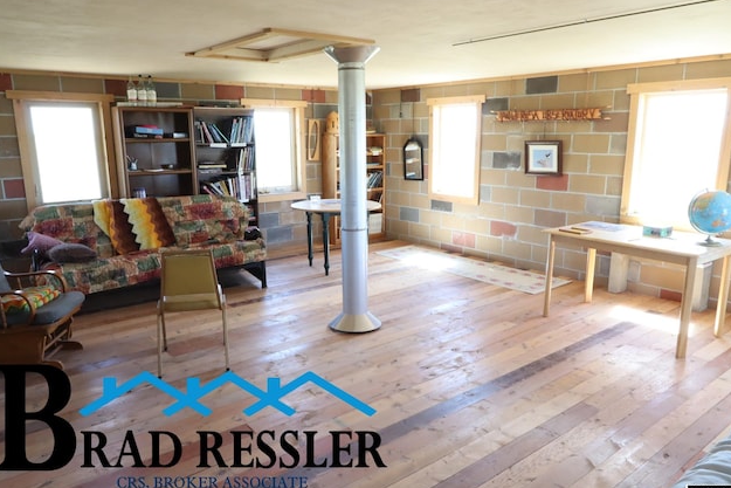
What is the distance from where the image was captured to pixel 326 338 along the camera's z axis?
390cm

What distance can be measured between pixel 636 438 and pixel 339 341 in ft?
6.46

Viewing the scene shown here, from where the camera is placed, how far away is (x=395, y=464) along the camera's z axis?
2.42m

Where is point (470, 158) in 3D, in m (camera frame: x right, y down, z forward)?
(1.27, -1.03, 6.46)

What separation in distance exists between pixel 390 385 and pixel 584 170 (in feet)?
10.8

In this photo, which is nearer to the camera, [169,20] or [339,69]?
[169,20]

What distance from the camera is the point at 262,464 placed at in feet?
7.96

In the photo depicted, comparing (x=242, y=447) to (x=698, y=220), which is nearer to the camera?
(x=242, y=447)

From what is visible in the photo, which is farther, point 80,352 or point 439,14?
point 80,352

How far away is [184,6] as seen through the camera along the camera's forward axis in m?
2.49

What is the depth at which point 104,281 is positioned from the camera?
4382mm

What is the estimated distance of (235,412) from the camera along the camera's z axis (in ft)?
9.43

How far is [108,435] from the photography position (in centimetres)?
265

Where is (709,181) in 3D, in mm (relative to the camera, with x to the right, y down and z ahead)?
(2862, -516, 4459)

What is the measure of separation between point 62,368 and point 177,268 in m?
0.96

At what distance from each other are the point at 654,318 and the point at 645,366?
1.05 metres

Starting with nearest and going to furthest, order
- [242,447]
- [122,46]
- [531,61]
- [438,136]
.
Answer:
[242,447]
[122,46]
[531,61]
[438,136]

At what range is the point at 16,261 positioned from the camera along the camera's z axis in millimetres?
5024

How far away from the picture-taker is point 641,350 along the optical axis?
3.68 meters

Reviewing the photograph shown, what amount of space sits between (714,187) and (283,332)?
144 inches

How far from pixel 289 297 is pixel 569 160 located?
3.09 meters

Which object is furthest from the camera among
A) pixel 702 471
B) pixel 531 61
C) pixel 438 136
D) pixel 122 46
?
pixel 438 136

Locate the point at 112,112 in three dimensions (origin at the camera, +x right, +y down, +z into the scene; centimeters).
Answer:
(-252, -131, 532)
